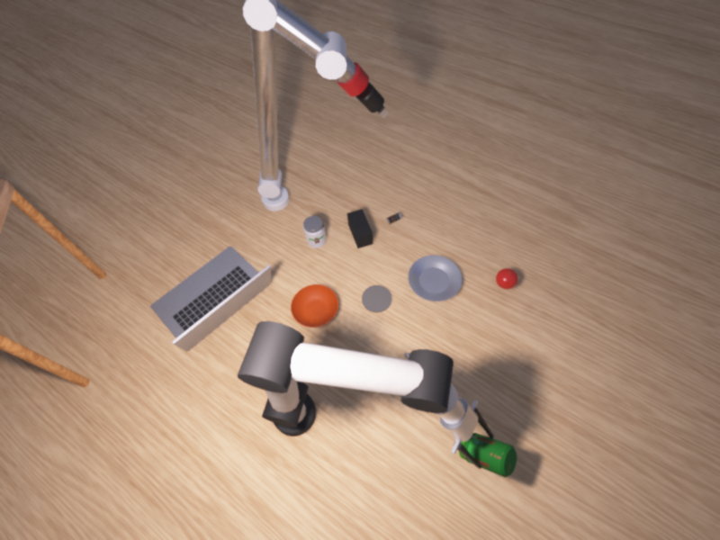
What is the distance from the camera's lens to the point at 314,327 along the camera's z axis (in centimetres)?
129.0

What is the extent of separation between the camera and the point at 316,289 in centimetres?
137.3

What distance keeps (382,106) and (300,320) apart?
675 millimetres

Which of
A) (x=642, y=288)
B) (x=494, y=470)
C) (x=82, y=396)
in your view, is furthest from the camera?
(x=642, y=288)

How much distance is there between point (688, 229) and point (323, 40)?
4.444 ft

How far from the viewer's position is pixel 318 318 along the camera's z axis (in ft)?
4.408

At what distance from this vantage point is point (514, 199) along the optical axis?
1.561m

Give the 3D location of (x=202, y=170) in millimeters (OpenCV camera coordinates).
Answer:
(-632, -400, 1711)

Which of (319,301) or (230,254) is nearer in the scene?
(319,301)

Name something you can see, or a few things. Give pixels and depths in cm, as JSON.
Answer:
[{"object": "plate", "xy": [435, 278], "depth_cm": 139.9}, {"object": "box", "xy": [360, 229], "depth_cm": 143.6}, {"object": "coaster", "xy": [376, 298], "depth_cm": 137.0}, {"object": "jar", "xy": [491, 454], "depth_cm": 98.0}]

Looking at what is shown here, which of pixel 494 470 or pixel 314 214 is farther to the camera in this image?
pixel 314 214

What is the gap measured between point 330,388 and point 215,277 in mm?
549

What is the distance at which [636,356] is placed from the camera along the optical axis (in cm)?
123.7

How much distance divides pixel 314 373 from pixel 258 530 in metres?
0.577

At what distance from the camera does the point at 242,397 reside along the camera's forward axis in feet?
4.030

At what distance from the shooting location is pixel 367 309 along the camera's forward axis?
135.2 cm

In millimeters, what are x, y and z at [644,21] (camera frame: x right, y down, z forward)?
(1413, -1234, 2108)

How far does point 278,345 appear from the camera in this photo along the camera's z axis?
2.404 feet
